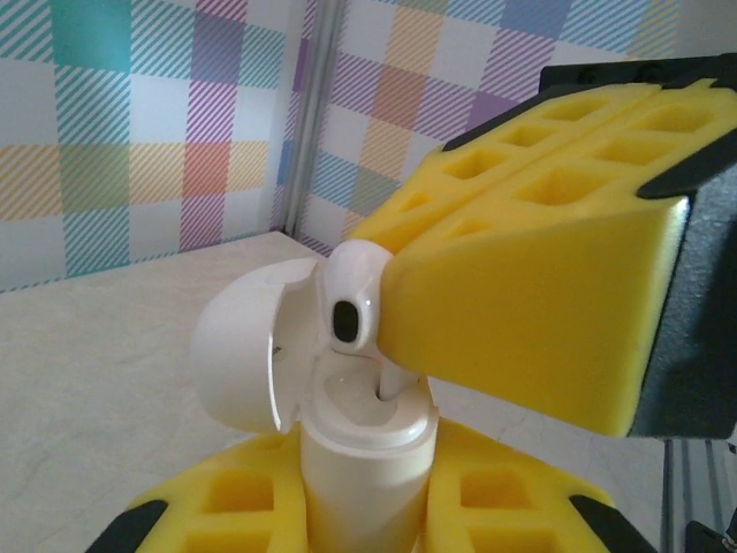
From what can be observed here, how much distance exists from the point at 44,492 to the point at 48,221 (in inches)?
13.81

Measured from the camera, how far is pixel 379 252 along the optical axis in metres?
0.062

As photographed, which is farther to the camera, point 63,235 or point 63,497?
point 63,235

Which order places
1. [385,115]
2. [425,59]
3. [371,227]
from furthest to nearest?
1. [385,115]
2. [425,59]
3. [371,227]

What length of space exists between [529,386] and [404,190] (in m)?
0.037

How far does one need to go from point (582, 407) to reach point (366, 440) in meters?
0.030

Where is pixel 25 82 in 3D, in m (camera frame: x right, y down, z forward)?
(-0.358, -0.208, 0.477)

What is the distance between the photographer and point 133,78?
0.566 m

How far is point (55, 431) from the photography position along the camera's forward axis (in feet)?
1.254

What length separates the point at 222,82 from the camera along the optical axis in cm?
68.0

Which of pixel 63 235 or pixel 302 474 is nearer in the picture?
pixel 302 474

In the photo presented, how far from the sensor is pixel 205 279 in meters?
0.664

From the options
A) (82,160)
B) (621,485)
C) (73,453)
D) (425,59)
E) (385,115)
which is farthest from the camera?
(385,115)

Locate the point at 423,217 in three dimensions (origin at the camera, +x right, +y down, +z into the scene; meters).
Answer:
(0.009, -0.009, 0.067)

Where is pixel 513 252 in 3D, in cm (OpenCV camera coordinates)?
(1.8, -0.3, 5.4)

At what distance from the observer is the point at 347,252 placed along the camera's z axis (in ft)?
0.205

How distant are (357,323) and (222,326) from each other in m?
0.026

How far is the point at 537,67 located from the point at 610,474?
538 mm

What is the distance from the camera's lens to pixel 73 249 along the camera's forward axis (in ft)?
1.944

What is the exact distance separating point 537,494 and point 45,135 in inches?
24.53

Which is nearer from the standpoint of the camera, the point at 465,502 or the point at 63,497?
the point at 465,502

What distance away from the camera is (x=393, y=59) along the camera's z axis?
75.0cm

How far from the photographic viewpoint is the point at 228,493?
0.240 feet
